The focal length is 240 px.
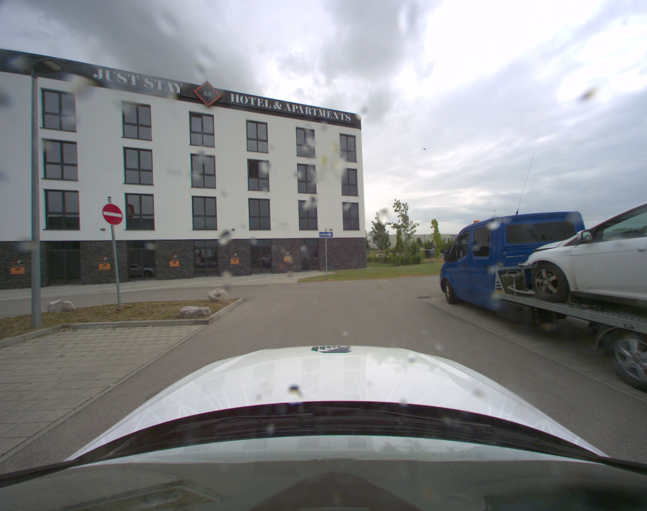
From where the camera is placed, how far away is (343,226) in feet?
72.8

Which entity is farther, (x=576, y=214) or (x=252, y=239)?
(x=252, y=239)

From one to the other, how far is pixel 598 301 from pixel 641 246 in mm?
1325

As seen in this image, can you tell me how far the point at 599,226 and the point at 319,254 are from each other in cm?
1879

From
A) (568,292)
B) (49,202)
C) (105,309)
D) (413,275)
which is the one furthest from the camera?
(49,202)

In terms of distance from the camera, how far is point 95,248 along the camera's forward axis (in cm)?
1604

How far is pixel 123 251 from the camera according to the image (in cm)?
1657

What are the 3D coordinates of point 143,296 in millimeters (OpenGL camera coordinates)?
(-7807, -1748, -10232)

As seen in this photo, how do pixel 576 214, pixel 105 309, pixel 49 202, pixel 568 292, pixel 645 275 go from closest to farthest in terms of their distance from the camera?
pixel 645 275 < pixel 568 292 < pixel 576 214 < pixel 105 309 < pixel 49 202

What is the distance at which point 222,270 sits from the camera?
735 inches

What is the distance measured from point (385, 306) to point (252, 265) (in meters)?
15.0

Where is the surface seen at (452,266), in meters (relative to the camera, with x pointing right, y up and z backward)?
(3.54, -0.35, -6.90)

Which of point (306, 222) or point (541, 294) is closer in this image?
point (541, 294)

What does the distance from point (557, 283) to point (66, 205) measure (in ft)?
79.4

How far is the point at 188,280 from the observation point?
16.7 m

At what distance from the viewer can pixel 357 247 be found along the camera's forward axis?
22.7 m

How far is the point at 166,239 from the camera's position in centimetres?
1748

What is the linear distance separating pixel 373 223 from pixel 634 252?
1172 inches

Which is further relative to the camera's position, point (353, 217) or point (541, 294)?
point (353, 217)

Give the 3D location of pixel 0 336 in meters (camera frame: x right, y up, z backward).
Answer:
(-6.19, -1.54, -4.56)

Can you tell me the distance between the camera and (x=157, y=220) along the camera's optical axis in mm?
17303

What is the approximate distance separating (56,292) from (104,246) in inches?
169

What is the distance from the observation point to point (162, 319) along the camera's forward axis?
18.5 feet
